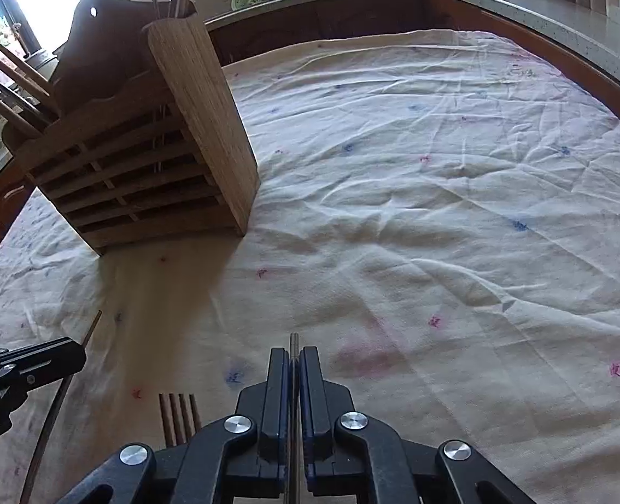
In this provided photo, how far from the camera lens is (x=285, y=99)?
338 millimetres

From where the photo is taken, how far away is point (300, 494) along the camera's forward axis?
0.345 ft

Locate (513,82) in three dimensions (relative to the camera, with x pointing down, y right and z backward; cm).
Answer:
(-17.7, 21.2, -27.0)

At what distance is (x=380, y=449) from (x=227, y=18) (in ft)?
3.946

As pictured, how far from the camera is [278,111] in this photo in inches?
12.62

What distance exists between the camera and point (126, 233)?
8.59 inches

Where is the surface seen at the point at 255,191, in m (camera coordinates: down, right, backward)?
(-0.043, -0.038, -0.233)

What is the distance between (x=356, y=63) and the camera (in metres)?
0.356

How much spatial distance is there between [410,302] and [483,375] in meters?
0.049

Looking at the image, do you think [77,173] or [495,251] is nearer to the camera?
[495,251]

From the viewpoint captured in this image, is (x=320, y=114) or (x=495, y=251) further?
(x=320, y=114)

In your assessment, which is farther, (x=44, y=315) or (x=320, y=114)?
(x=320, y=114)

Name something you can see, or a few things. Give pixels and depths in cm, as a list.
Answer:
- table [474, 222]: 17.1 cm

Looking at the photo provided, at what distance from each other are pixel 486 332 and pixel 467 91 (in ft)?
0.815

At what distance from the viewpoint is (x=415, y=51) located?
1.143 ft

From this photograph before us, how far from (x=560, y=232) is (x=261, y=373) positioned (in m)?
0.176

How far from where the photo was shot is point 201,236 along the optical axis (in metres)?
0.217

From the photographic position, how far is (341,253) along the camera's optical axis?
180mm
